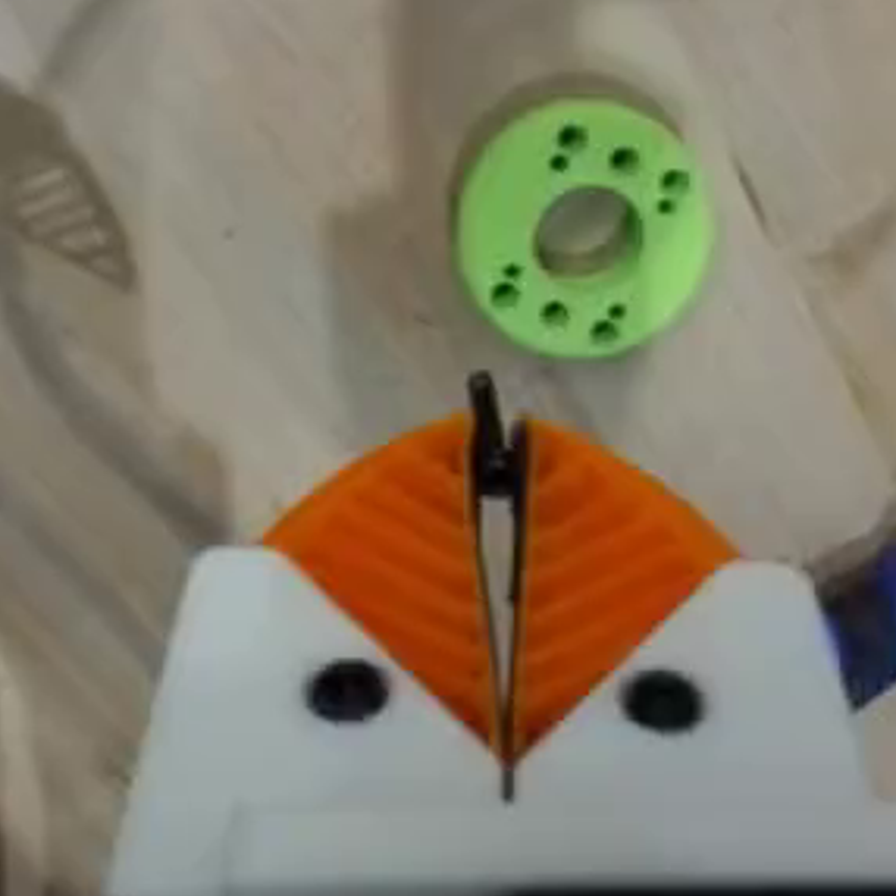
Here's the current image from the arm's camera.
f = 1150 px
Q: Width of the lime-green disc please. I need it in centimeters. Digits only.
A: 8.8
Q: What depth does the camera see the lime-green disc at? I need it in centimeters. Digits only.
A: 37.8
